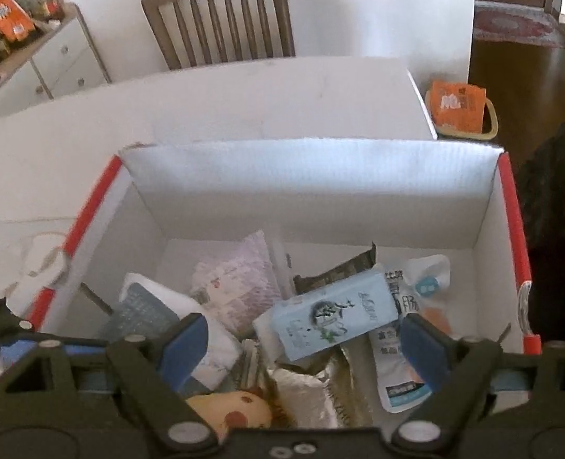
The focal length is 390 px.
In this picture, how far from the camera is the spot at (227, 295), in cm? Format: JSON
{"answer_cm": 25.9}
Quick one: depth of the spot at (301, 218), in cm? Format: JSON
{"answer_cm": 30.1}
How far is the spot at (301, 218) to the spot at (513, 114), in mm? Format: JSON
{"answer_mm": 1654}
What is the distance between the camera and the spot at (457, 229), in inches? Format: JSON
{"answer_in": 10.8}
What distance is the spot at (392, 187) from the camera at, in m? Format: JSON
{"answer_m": 0.257}
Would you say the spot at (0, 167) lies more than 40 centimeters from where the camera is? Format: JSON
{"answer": true}
